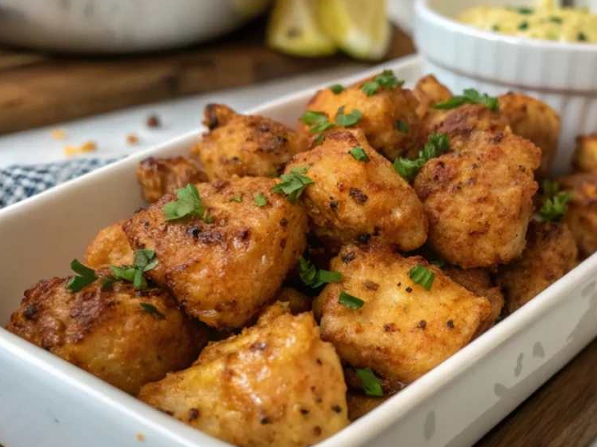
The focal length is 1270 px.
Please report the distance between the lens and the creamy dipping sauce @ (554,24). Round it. Close to 0.41 metres.
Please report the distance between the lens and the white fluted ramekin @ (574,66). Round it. Close to 0.39 metres.
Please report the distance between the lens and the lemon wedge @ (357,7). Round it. Close to 0.51 metres.
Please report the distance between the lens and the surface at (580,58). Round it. Close to 0.38 metres.
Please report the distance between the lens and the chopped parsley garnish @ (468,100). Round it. Close to 0.34 metres.
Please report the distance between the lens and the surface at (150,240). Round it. Close to 0.29 metres.
